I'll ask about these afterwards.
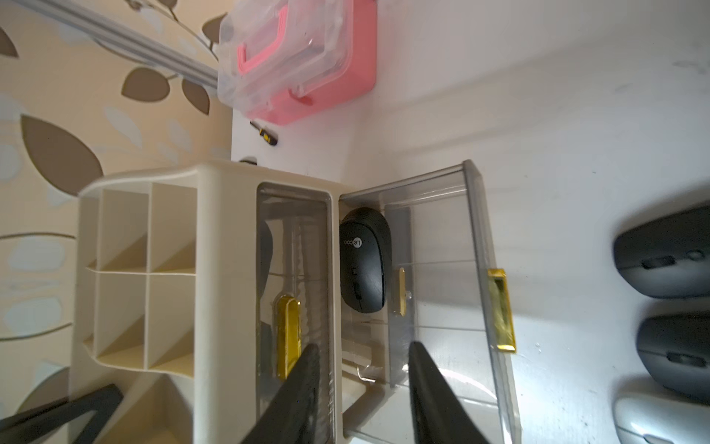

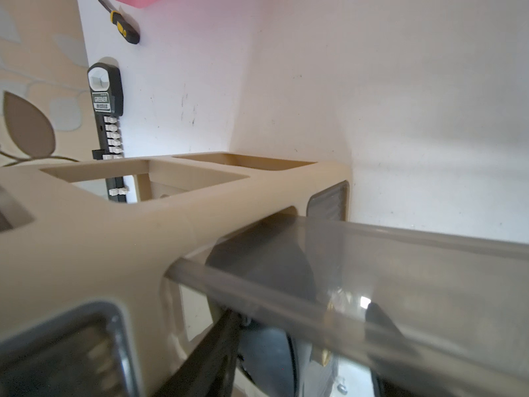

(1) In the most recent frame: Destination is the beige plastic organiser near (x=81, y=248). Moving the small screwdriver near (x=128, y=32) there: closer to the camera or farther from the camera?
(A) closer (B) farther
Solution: A
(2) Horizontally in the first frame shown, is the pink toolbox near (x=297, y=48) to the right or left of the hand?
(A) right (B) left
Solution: B
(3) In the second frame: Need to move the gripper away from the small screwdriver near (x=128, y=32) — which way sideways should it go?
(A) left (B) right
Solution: B
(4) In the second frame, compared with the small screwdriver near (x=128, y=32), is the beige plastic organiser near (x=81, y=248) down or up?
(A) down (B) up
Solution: A
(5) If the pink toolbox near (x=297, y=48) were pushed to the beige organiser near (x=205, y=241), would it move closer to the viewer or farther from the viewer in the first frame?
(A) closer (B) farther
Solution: A
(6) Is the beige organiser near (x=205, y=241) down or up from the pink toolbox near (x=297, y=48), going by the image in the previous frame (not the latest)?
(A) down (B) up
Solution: A
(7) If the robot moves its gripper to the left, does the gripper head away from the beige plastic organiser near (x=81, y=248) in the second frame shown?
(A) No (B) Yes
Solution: A
